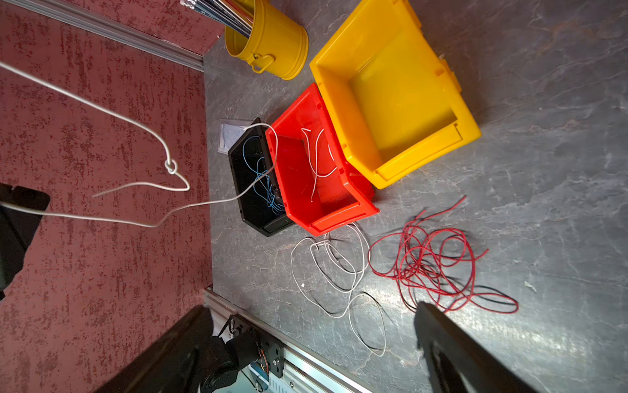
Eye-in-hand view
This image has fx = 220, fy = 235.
1. Would the gripper be moving away from the red bin at (343, 209) if it traveled left? Yes or no?
yes
2. Quick one: is the yellow bin at (402, 119) farther from the lens than the black bin at (258, 215), or closer?
closer
3. Seen in this image, does the gripper lie left or right of the yellow bin at (402, 119)?
left
